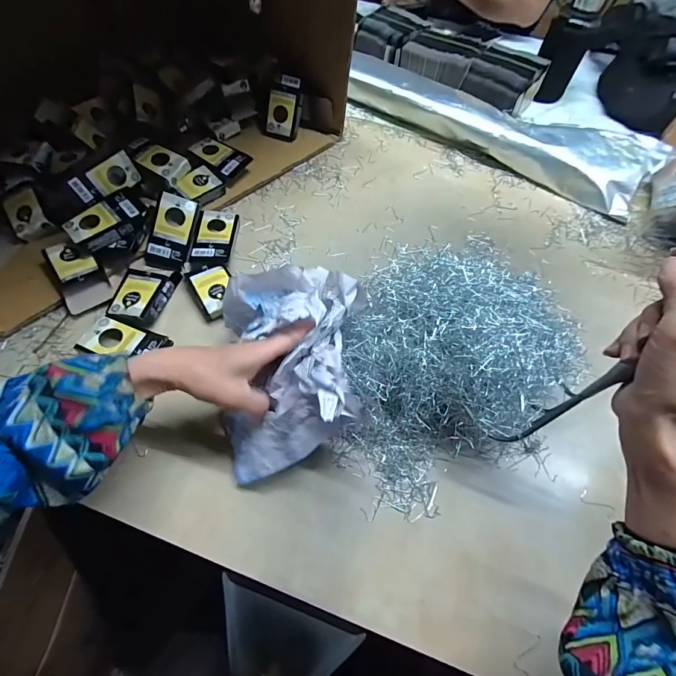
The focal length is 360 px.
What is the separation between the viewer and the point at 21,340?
442mm

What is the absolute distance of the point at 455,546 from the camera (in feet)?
1.208

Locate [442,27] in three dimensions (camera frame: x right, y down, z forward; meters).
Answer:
(0.268, -0.797, 0.915)

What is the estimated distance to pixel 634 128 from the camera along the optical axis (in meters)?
0.700

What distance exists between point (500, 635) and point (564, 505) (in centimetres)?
14.4

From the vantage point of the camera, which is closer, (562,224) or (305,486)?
(305,486)

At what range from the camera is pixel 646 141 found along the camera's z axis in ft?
1.942

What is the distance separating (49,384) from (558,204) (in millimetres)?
727

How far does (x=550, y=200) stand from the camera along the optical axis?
60.5cm

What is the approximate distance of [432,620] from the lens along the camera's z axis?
13.21 inches

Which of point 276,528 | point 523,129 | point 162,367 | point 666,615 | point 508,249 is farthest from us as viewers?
point 523,129

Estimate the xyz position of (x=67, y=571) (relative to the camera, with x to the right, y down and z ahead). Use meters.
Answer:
(-0.355, 0.306, 0.468)

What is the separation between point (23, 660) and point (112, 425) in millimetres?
370

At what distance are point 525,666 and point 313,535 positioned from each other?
0.221m

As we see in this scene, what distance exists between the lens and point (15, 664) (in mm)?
397

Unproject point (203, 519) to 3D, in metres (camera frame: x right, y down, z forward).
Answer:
(-0.138, 0.186, 0.366)

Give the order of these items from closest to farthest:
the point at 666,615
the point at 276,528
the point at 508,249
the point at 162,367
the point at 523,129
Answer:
the point at 666,615
the point at 162,367
the point at 276,528
the point at 508,249
the point at 523,129

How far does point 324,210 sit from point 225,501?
0.438 metres

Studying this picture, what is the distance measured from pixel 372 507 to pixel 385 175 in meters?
0.526

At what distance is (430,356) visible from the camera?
1.222 feet

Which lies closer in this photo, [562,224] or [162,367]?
[162,367]

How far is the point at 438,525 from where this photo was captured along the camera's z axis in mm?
374

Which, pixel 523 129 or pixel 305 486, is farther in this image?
pixel 523 129
